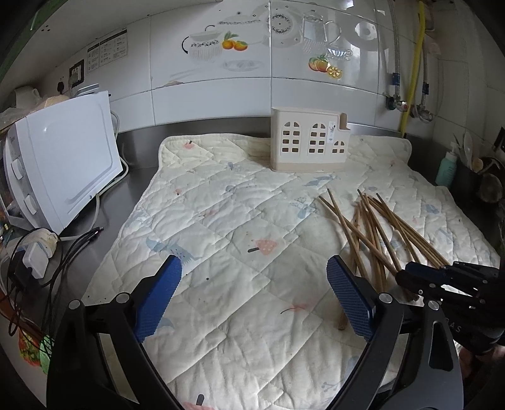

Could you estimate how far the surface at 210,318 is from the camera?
16.1 cm
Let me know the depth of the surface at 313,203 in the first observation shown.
33.0 cm
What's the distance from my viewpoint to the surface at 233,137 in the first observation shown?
47.7 cm
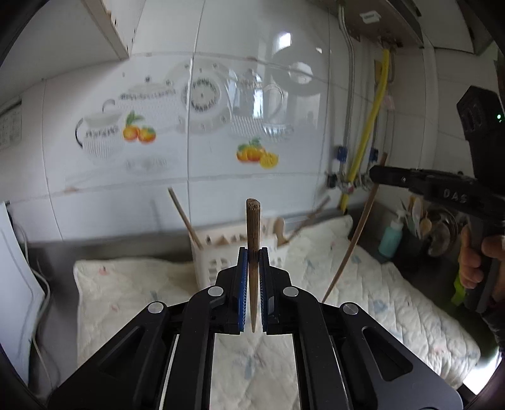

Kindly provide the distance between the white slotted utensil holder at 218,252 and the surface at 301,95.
38.0 cm
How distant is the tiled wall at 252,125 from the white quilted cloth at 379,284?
49.3 cm
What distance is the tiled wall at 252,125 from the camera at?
37.6 cm
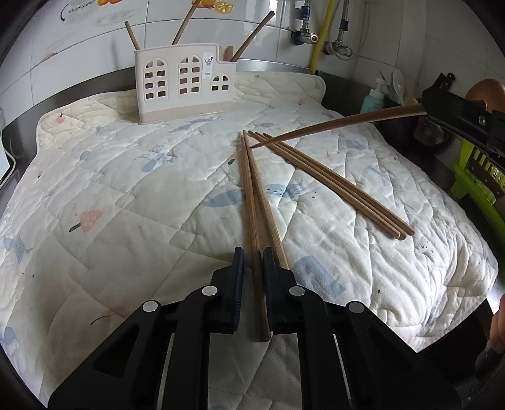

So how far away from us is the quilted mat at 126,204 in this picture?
14.7 cm
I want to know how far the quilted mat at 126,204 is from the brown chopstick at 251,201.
11.3 cm
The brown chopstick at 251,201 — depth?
16.3 cm
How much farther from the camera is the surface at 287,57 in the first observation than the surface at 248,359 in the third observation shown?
31.4 cm
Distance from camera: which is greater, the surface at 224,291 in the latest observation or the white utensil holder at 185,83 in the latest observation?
The white utensil holder at 185,83 in the latest observation
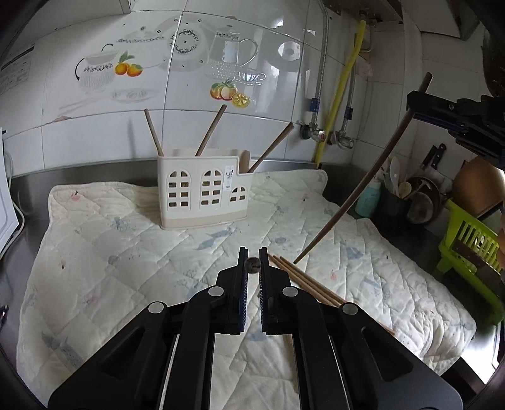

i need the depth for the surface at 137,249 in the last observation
28.0 cm
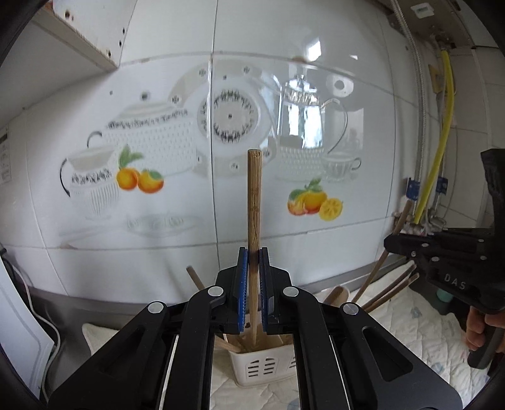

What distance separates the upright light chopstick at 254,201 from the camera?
10.2 cm
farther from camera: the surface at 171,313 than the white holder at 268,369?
Nope
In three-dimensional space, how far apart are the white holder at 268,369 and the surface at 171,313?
23.2 cm
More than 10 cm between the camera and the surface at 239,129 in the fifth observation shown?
Yep
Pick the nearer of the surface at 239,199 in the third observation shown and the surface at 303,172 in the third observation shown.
The surface at 239,199 in the third observation shown
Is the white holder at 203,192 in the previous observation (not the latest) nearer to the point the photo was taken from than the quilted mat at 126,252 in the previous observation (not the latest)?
Nope
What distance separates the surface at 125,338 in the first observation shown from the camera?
4.3 cm
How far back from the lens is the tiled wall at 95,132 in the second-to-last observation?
29.3 cm
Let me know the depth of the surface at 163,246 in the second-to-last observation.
30.3 cm
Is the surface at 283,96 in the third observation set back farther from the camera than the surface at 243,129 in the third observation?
Yep
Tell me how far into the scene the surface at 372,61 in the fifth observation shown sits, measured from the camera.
23.0 cm
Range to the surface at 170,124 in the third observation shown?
29.1 cm
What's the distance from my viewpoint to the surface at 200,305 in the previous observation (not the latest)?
6.7 cm
